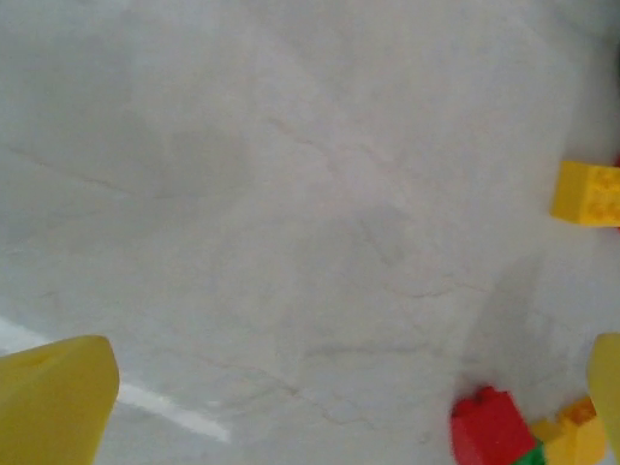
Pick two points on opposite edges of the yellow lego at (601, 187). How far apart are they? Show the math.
Actual size: about 3.2 cm
Edge pixels: (596, 226), (604, 166)
Size in pixels = sqrt((604 - 596)^2 + (226 - 166)^2) = 61 px
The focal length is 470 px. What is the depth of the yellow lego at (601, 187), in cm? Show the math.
Depth = focal length * actual size / size in pixels = 470 * 3.2 / 61 = 24.7 cm
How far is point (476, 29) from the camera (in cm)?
20.6
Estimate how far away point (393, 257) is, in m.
0.209
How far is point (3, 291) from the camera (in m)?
0.141
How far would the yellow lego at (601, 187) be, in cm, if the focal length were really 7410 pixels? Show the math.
Depth = focal length * actual size / size in pixels = 7410 * 3.2 / 61 = 388.7 cm
